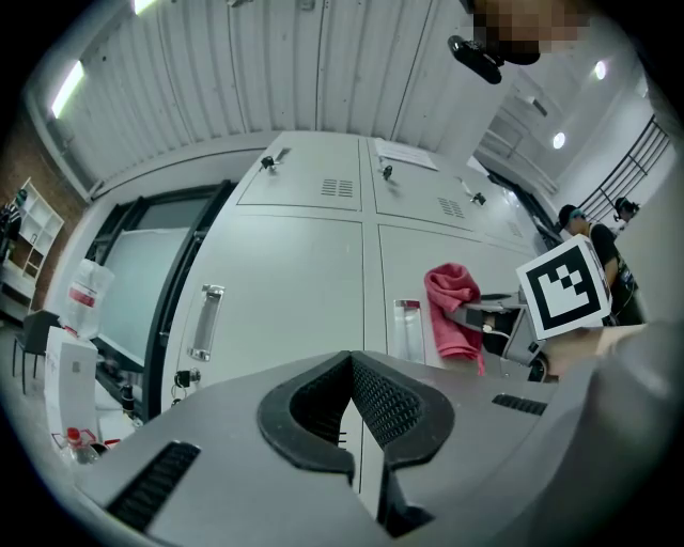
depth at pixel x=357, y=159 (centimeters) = 40.7
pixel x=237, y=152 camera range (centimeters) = 121.2
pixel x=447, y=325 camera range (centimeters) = 19.6
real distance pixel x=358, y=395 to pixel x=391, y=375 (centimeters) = 3.6
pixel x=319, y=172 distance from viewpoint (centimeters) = 35.7
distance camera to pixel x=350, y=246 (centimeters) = 26.4
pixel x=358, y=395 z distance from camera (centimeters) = 9.1
